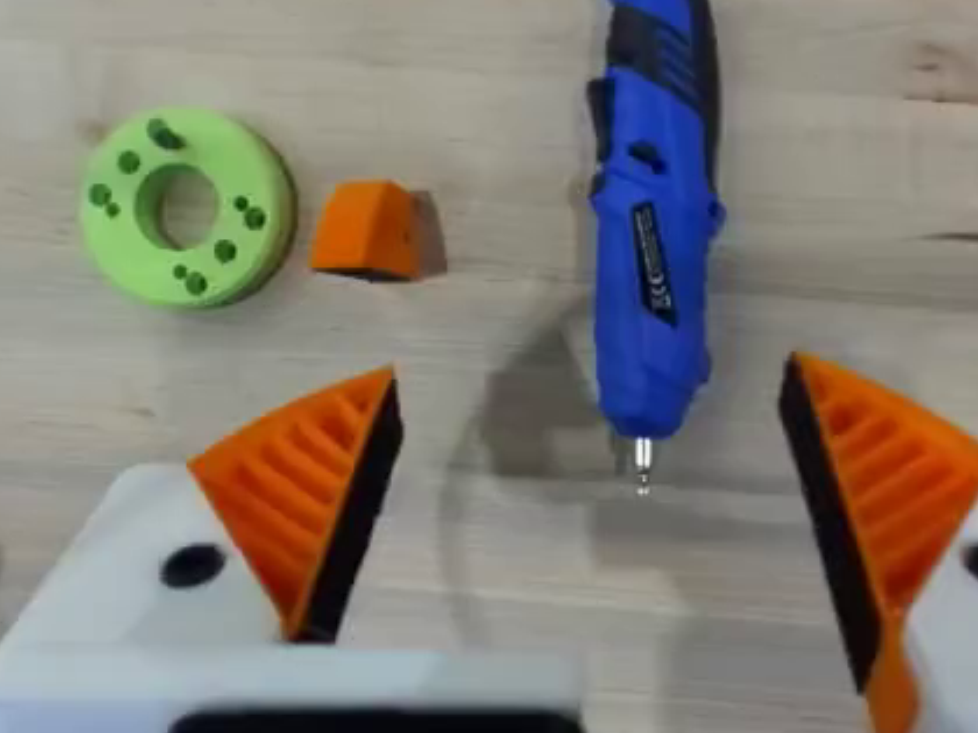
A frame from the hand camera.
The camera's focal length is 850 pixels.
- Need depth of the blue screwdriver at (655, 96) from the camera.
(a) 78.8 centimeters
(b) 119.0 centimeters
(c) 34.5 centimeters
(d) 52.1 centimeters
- (c)
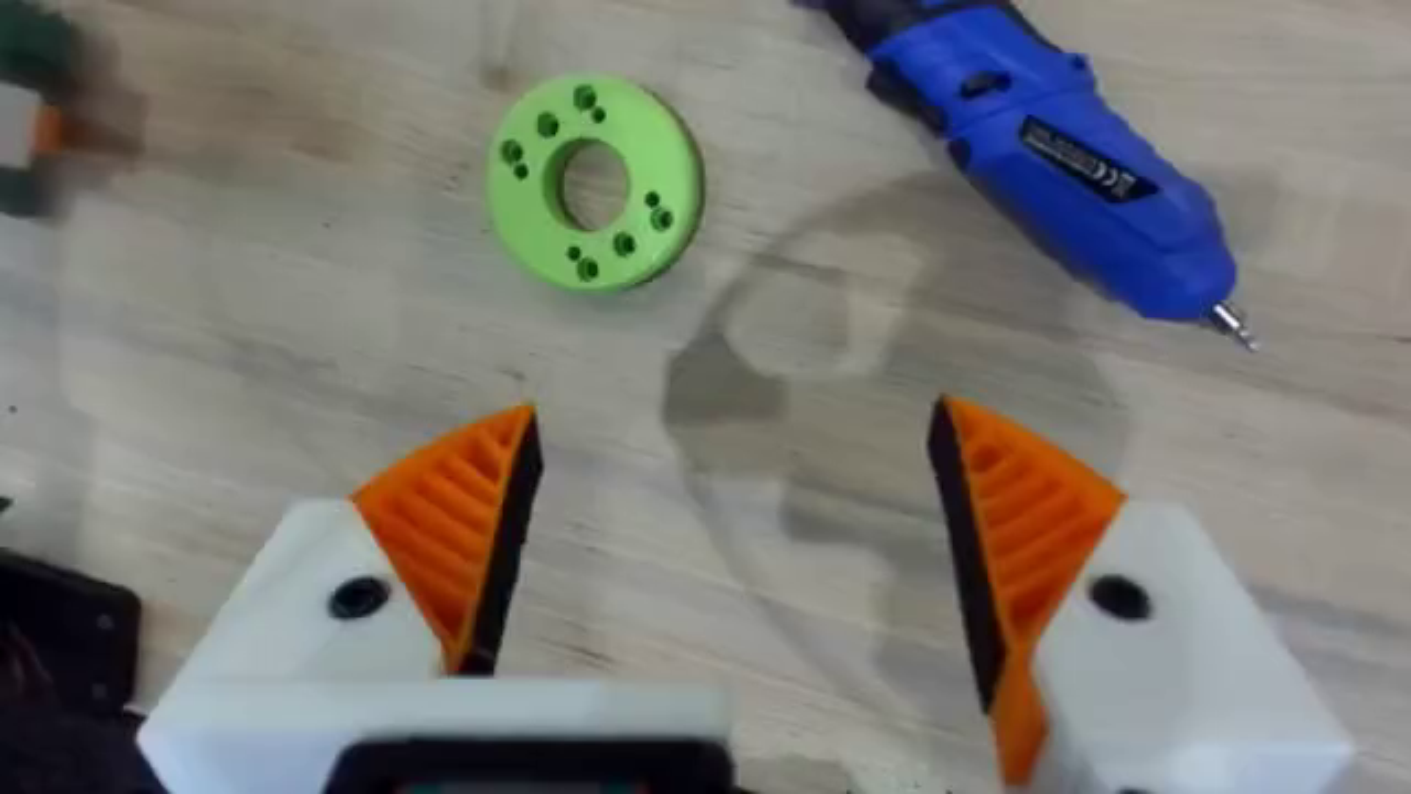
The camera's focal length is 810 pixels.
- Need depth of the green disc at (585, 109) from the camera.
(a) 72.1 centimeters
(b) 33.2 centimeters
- (b)
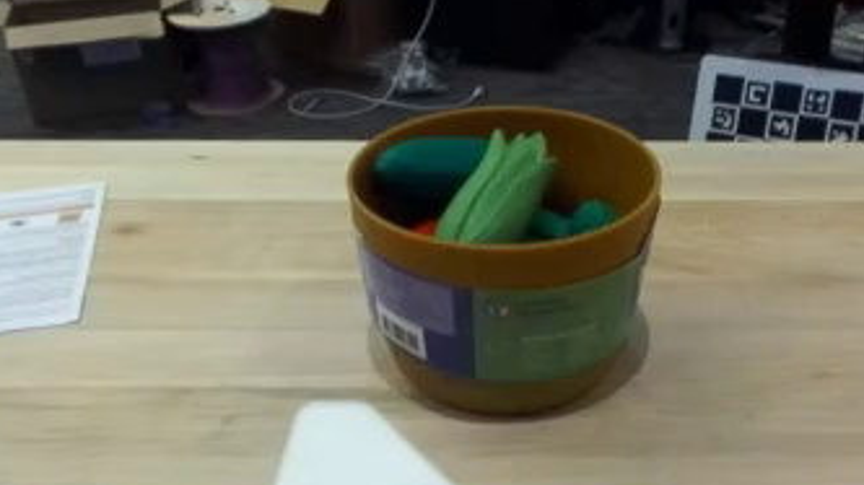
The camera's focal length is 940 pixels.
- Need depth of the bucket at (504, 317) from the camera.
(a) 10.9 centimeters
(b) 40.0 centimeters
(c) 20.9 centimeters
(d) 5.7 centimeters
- (b)
